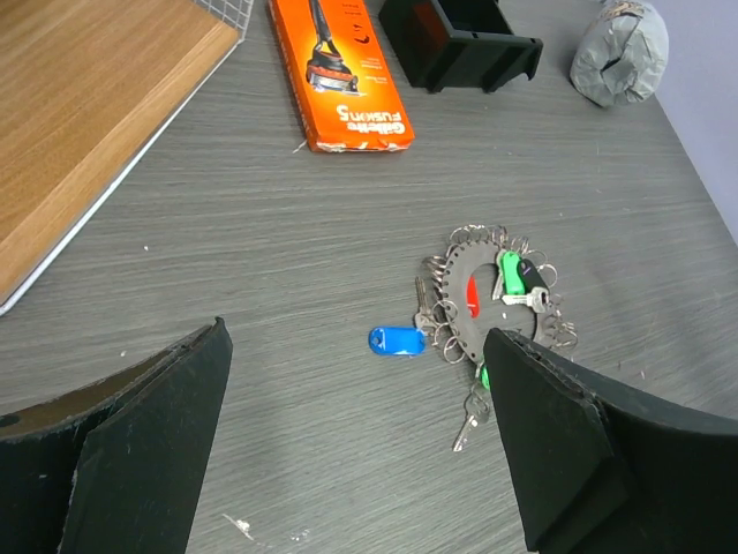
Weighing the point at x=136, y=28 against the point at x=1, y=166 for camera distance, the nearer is the point at x=1, y=166.
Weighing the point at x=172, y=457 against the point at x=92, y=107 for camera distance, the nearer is the point at x=172, y=457.
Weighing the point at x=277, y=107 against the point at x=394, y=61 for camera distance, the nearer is the point at x=277, y=107.
